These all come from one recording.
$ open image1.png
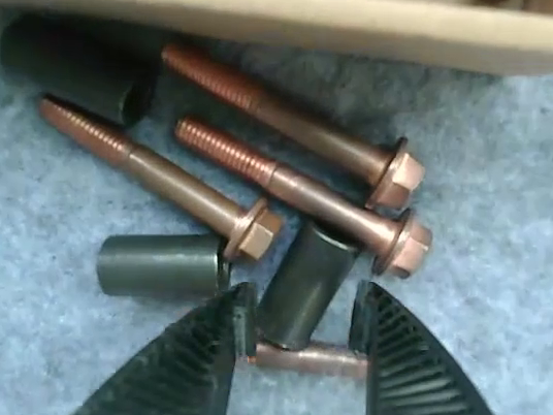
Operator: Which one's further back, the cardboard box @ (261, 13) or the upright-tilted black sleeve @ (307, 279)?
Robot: upright-tilted black sleeve
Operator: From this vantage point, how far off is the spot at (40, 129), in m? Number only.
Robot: 0.139
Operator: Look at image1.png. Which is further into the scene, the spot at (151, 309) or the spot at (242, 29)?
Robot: spot at (151, 309)
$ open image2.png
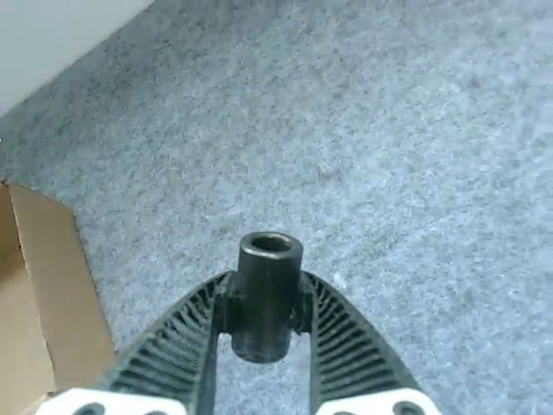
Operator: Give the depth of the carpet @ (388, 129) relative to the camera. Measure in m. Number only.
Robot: 0.220
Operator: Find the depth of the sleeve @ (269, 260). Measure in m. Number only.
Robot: 0.102
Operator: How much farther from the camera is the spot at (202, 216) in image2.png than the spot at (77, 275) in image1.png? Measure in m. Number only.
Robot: 0.097
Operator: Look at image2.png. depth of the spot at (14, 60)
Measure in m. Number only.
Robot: 0.340
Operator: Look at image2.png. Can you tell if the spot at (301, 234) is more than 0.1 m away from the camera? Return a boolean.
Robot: true
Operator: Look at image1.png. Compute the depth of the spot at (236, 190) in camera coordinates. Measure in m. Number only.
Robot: 0.136
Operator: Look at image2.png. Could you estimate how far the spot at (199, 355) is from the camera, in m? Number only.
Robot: 0.084
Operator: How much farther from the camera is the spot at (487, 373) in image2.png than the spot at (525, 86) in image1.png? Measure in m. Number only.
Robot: 0.045
